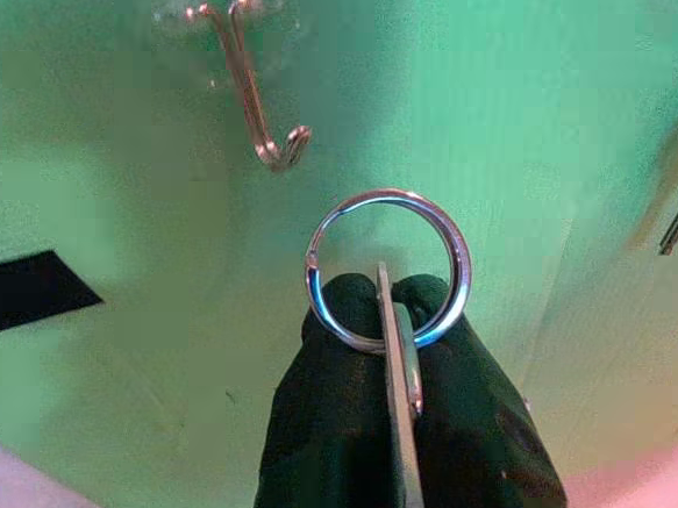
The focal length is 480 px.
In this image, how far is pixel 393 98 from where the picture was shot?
0.289 feet

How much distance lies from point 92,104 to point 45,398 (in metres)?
0.082

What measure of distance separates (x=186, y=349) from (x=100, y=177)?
0.163ft

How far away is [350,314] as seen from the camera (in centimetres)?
8.1

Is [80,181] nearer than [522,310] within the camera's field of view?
Yes

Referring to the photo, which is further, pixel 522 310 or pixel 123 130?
pixel 522 310

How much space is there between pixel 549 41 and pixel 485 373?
0.201ft

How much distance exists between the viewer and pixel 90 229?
0.093m

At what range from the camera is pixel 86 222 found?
0.092m

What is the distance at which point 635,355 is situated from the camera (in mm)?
173

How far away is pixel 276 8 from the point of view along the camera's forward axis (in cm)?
7.3

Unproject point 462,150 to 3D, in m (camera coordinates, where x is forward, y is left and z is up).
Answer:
(0.098, -0.026, 0.021)

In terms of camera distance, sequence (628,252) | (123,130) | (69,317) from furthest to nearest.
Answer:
(628,252) → (69,317) → (123,130)

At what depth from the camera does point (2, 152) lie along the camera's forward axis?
0.081m

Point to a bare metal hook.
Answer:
[248,88]

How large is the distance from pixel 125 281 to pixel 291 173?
4.4 cm

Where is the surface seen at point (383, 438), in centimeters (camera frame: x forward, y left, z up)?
(6.2, -0.6, -2.4)

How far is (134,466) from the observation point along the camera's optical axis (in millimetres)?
155
